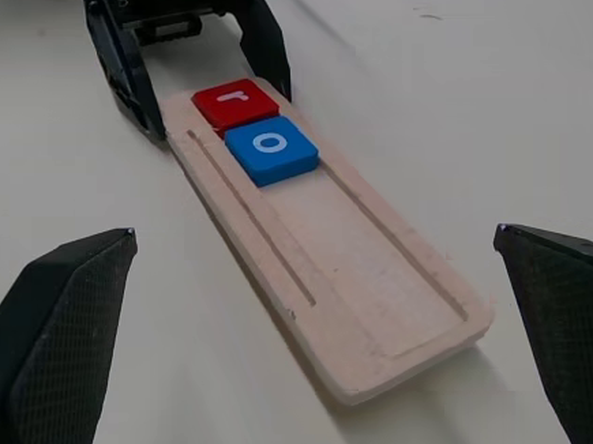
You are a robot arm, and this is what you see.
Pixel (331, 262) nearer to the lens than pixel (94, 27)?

Yep

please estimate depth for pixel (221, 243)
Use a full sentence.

From where the picture was taken, pixel (221, 243) is about 8 inches away.

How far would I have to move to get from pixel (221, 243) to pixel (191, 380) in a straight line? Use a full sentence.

In the real scene, pixel (221, 243) and pixel (191, 380) are separated by 2 inches, point to point.

